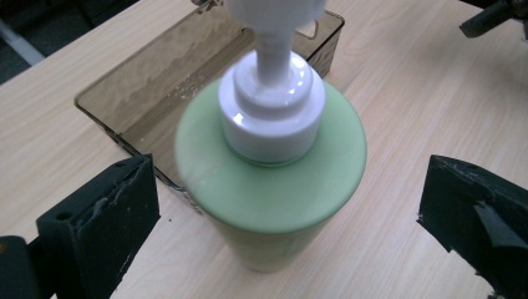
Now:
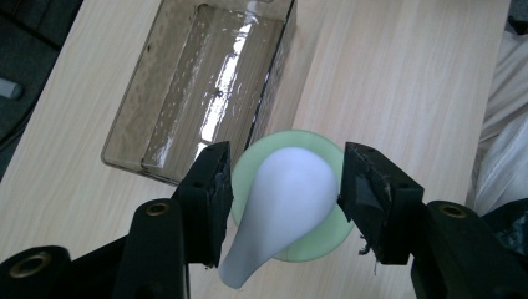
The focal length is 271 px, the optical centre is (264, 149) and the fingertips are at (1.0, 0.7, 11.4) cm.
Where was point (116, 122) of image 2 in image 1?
[113, 73]
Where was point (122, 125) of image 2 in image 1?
[119, 81]
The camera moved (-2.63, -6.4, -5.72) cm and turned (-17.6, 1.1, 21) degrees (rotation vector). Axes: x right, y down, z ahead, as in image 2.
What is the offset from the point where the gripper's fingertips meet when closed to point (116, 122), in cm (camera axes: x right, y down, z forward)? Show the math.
In image 1: (113, 73)
Lens distortion: small
Without the rotation = (113, 73) rotated by (17.6, -1.1, -21) degrees = (53, 45)
Parallax in y = 45 - 122 = -77 px
Pixels from centre = 45 - 149 = -104 px
Depth = (focal length * move down - pixels from centre * move ahead) / parallax = (271 * (-6.4) - (-104) * (-5.72)) / (-77) = (-1734.4 - 594.88) / (-77) = -2329.28 / (-77) = 30.3 cm
Right of the camera = (x - centre x) * depth / focal length = (116 - 264) * 30.3 / 271 = -16.5 cm
Down from the camera = (y - centre y) * depth / focal length = (122 - 149) * 30.3 / 271 = -3.0 cm
From the fingertips = (right, down, depth) - fingertips = (-16.5, -3.0, 30.3) - (1.0, 0.7, 11.4) = (-17.5, -3.7, 18.9) cm
Between the fingers? no
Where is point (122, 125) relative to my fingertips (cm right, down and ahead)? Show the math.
In image 1: (119, 81)
Lens distortion: small
Without the rotation = (119, 81) rotated by (17.6, -1.1, -21) degrees = (65, 51)
Parallax in y = 51 - 125 = -74 px
Pixels from centre = 51 - 149 = -98 px
Depth = (focal length * move down - pixels from centre * move ahead) / parallax = (271 * (-6.4) - (-98) * (-5.72)) / (-74) = (-1734.4 - 560.56) / (-74) = -2294.96 / (-74) = 31.0 cm
Right of the camera = (x - centre x) * depth / focal length = (122 - 264) * 31.0 / 271 = -16.2 cm
Down from the camera = (y - centre y) * depth / focal length = (125 - 149) * 31.0 / 271 = -2.7 cm
From the fingertips = (right, down, depth) - fingertips = (-16.2, -2.7, 31.0) - (1.0, 0.7, 11.4) = (-17.2, -3.4, 19.6) cm
Between the fingers? no
